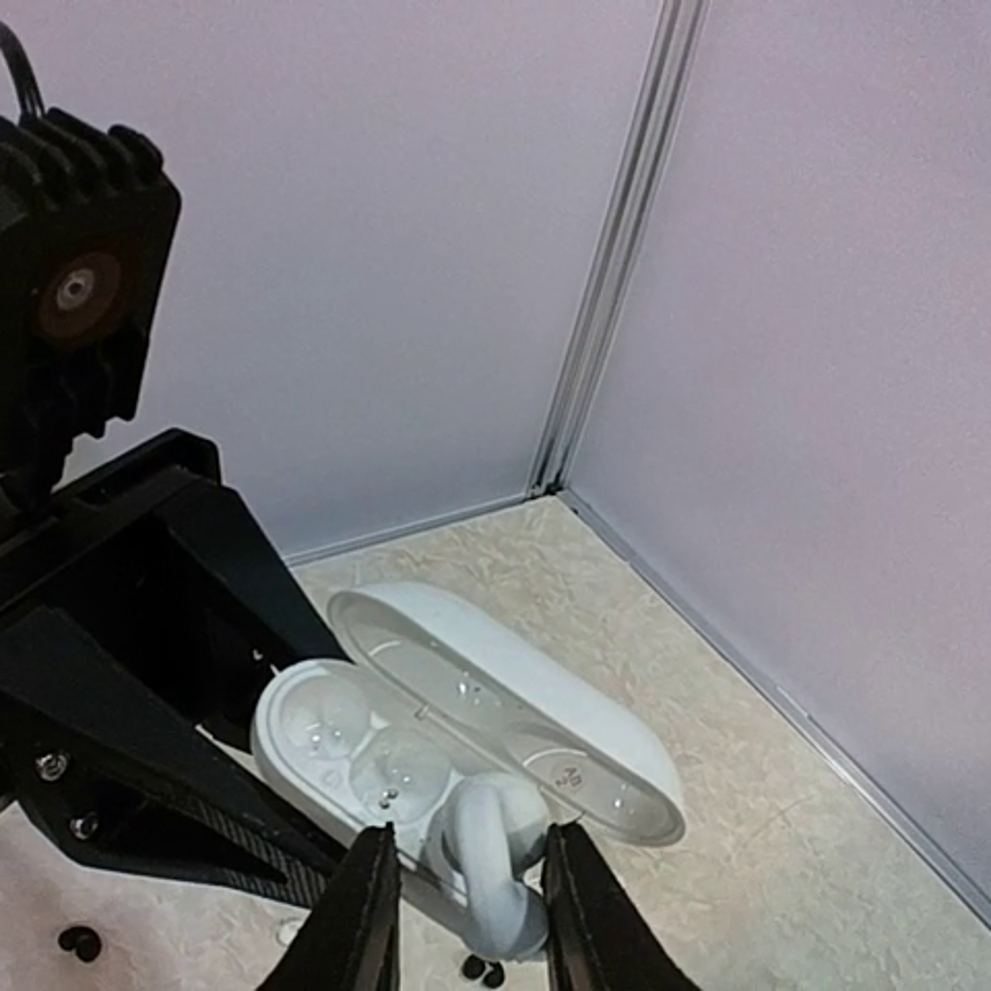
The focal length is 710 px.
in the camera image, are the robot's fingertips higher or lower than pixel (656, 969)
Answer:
Higher
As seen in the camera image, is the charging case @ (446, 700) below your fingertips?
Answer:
No
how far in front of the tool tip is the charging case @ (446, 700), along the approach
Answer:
About 2.2 cm
